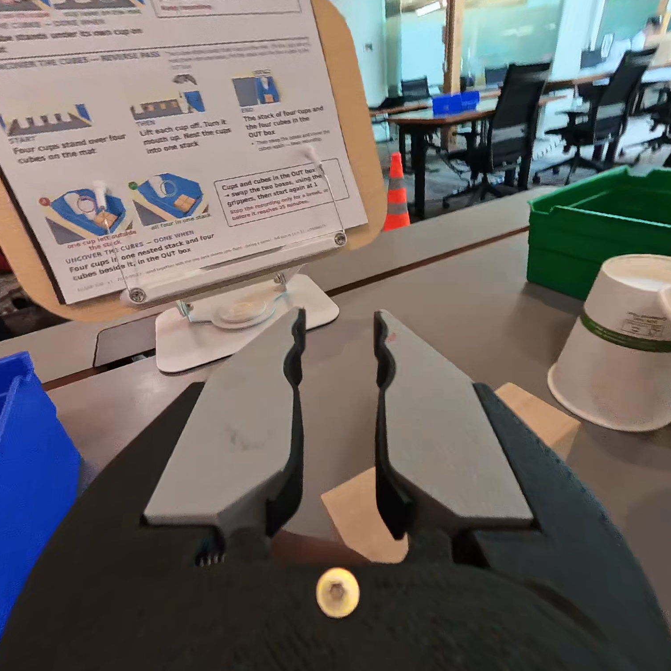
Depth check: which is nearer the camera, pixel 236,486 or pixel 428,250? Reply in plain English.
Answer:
Pixel 236,486 and pixel 428,250 differ in depth, and the closer of them is pixel 236,486.
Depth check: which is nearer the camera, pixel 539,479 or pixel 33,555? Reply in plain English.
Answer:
Pixel 539,479 and pixel 33,555 differ in depth, and the closer of them is pixel 539,479.
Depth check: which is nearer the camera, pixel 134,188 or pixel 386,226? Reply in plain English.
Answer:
Pixel 134,188 and pixel 386,226 differ in depth, and the closer of them is pixel 134,188.
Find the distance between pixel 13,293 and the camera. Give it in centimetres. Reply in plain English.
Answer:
Seen from the camera, pixel 13,293 lies at a depth of 266.2 centimetres.
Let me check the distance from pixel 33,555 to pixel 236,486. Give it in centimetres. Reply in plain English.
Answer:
The actual distance between pixel 33,555 and pixel 236,486 is close to 21.3 centimetres.
